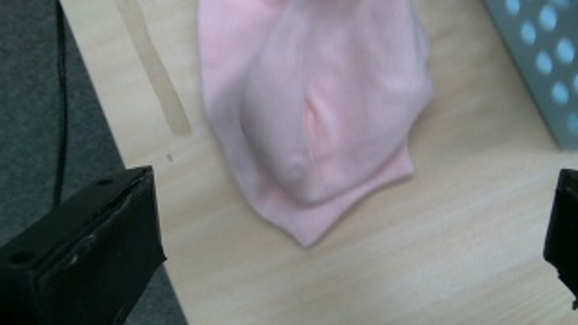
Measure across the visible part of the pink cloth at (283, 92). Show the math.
True size ≈ 11.2 cm
Endpoints: (202, 92), (430, 92)
Size in pixels = 430 - 202 = 228 px
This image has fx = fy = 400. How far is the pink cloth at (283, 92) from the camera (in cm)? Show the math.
Depth = focal length · true size / size in pixels = 400 · 11.2 / 228 = 19.6 cm
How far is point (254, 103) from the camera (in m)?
0.196
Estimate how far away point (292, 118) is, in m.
0.195
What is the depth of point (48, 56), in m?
0.837
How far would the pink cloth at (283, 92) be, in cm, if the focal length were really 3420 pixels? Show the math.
Depth = focal length · true size / size in pixels = 3420 · 11.2 / 228 = 168.0 cm
